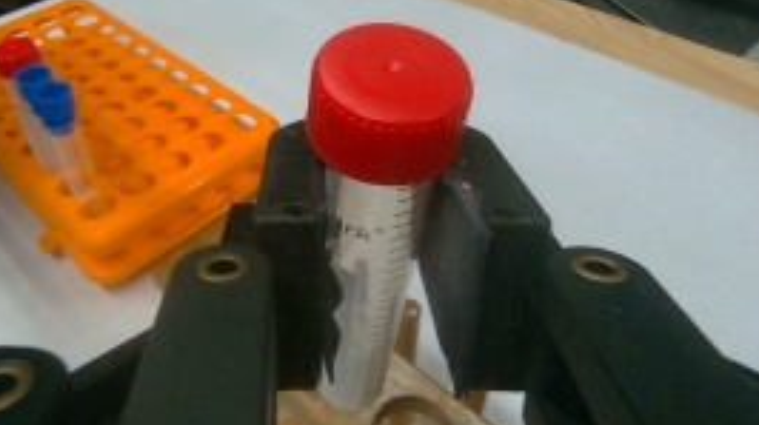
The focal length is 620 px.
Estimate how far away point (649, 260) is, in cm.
31.3
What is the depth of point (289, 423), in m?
0.242
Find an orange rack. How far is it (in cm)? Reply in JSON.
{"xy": [172, 132], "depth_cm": 34.7}
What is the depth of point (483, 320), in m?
0.077
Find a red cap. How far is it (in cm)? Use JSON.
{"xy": [392, 84], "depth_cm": 6.5}
